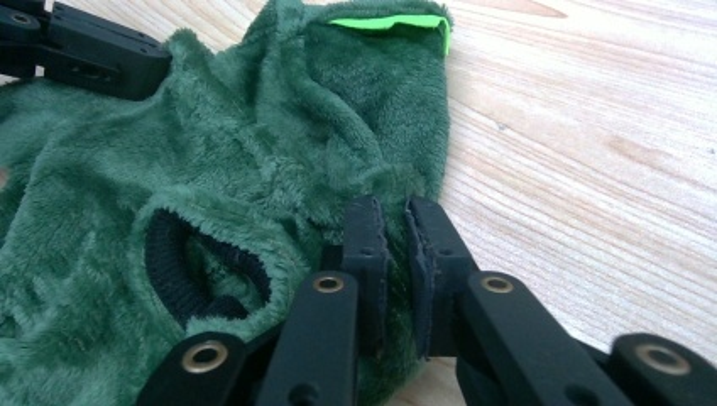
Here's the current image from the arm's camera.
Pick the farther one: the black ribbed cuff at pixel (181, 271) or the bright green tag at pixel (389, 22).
The bright green tag.
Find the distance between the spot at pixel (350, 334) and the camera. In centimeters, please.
6 centimeters.
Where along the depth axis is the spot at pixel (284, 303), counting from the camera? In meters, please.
0.08 meters.
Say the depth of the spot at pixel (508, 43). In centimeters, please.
15 centimeters.
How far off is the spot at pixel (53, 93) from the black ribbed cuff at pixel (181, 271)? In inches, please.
4 inches.
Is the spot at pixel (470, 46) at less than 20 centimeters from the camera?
Yes.
